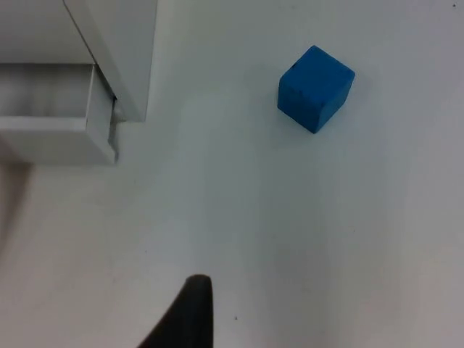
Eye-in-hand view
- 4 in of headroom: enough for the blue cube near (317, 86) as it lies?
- yep
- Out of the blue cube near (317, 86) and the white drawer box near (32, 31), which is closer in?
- the white drawer box
